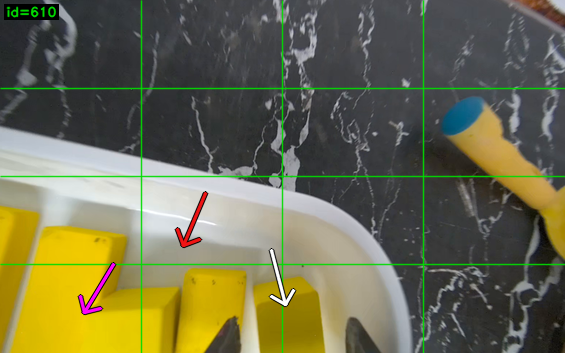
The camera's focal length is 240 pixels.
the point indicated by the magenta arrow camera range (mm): 109
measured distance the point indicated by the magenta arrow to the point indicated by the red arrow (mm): 47
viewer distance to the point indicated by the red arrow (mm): 132
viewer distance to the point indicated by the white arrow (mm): 108
